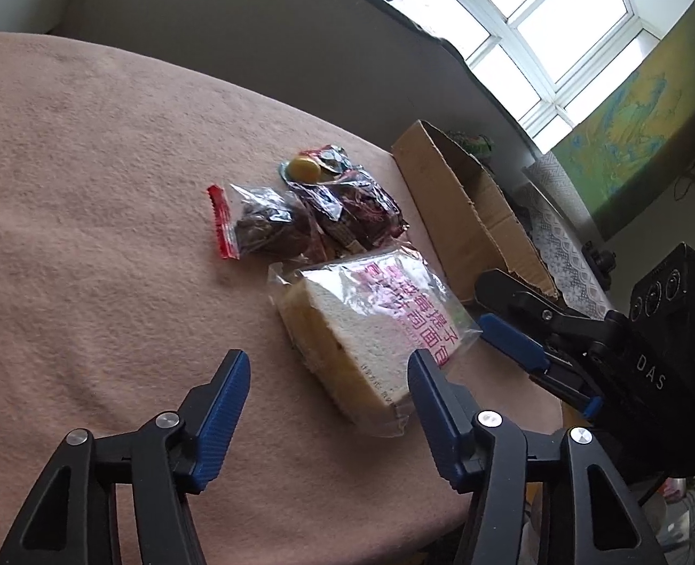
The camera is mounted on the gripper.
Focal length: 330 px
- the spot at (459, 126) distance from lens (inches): 35.8
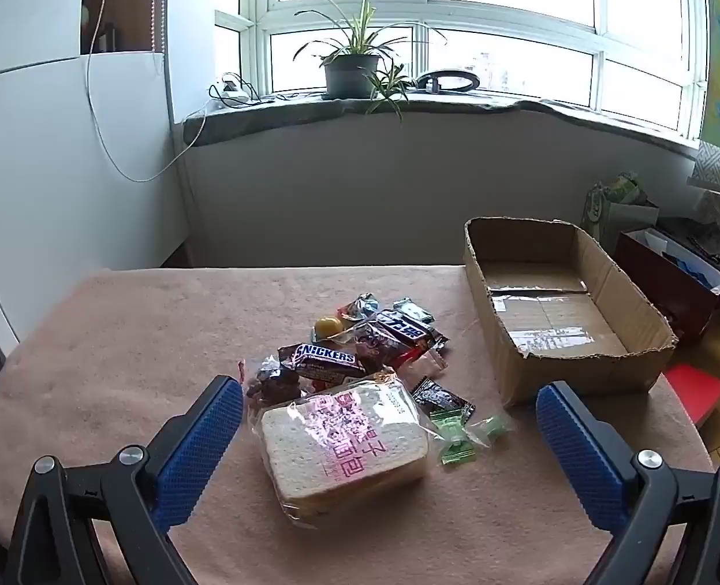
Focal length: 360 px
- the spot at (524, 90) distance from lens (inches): 51.9
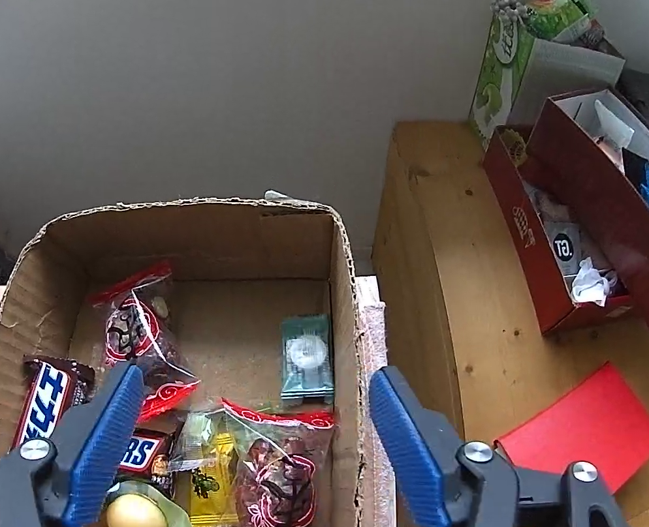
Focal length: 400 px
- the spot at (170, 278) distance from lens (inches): 8.1
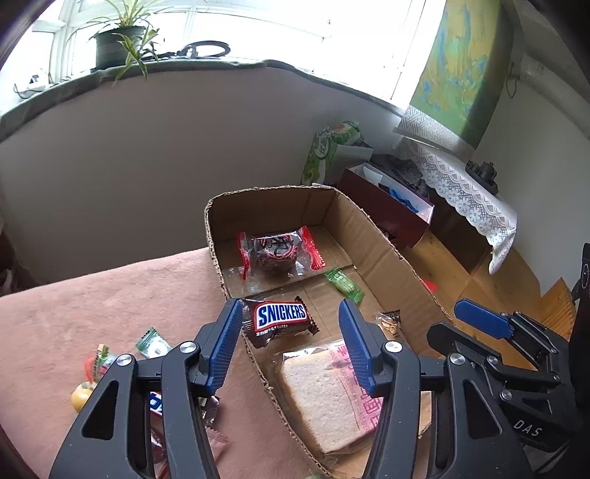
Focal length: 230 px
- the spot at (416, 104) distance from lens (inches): 29.4
